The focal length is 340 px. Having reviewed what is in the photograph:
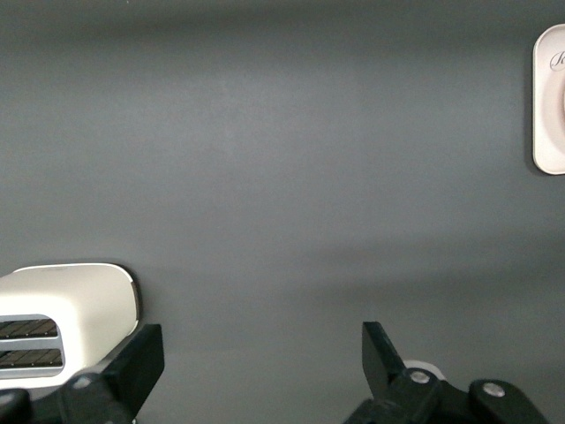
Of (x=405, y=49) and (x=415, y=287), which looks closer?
(x=405, y=49)

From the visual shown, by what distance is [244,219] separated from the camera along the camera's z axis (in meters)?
0.57

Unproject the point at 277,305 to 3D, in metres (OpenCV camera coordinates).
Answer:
(-0.013, 0.153, 0.586)

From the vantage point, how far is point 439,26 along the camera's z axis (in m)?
0.52

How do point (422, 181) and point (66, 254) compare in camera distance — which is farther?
point (66, 254)

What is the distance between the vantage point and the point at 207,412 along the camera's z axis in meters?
0.62

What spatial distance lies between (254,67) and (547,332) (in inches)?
25.70

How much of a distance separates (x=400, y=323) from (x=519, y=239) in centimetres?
23.7

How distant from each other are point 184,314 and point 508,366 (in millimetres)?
566

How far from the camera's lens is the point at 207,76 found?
540 millimetres

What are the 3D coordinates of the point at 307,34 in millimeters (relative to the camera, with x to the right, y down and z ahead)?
(35, -281, 525)

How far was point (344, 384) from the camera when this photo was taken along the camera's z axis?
23.64 inches

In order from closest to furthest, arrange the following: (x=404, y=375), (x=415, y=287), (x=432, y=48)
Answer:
(x=404, y=375) < (x=432, y=48) < (x=415, y=287)

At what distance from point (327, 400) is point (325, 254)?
0.27 meters

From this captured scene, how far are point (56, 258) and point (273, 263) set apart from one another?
0.38 m

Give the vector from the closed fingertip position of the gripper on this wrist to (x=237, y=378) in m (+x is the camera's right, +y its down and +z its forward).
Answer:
(-0.074, 0.228, 0.444)

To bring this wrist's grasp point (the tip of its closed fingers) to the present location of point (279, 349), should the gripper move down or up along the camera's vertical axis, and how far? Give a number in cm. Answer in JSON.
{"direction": "down", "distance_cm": 17.1}

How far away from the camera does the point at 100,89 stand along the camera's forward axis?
550mm

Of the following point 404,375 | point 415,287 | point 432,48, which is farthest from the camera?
point 415,287

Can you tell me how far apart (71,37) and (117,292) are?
412mm

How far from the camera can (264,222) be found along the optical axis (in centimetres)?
56.8

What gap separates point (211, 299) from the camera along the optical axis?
1.936 ft

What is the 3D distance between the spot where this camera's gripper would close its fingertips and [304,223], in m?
0.41

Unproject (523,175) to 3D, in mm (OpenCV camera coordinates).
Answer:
(378, -64, 540)

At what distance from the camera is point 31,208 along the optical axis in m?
0.58

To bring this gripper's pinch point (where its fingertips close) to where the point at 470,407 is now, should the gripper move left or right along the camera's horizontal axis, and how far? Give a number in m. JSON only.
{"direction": "right", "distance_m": 0.063}
